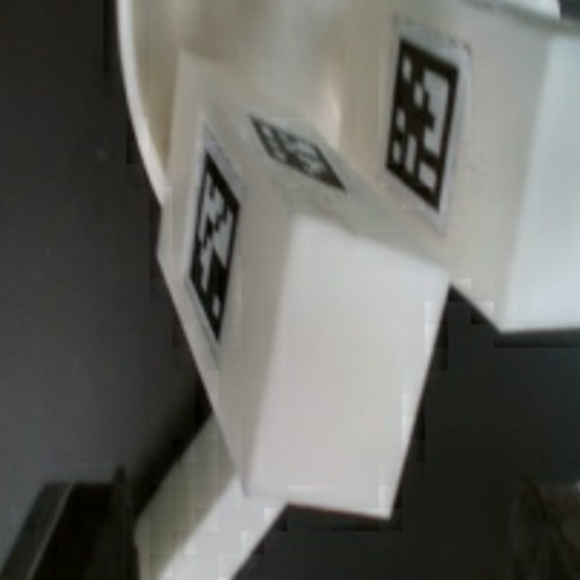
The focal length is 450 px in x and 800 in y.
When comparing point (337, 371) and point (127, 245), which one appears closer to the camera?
point (337, 371)

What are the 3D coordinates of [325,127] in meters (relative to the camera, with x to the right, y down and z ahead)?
(0.013, -0.033, 0.163)

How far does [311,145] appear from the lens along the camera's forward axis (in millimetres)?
121

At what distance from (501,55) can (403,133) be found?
0.030 m

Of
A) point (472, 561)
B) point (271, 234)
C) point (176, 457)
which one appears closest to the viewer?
point (271, 234)

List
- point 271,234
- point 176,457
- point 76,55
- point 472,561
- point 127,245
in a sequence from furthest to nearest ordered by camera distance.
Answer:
point 472,561 → point 176,457 → point 127,245 → point 76,55 → point 271,234

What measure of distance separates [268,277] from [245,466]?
22 millimetres

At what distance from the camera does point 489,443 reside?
241 millimetres

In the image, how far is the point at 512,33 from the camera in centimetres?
9.4

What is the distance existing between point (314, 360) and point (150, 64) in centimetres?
8.0

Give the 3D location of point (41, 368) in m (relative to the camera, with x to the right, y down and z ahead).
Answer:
(-0.093, 0.017, 0.171)

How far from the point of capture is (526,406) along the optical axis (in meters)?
0.242

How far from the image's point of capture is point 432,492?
0.783 ft

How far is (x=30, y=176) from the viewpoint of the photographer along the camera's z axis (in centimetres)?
15.3

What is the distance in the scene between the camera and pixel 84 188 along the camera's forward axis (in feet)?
0.520

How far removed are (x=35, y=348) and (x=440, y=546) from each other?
20.5 cm

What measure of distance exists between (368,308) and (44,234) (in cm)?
12.4

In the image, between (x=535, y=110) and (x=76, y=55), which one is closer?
(x=535, y=110)

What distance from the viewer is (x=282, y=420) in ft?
0.295

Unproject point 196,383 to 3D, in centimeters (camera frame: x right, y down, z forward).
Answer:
(-3.9, 2.2, 18.9)

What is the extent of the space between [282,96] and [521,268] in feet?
0.283

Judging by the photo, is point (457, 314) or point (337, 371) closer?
point (337, 371)

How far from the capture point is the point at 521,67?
9.3 cm
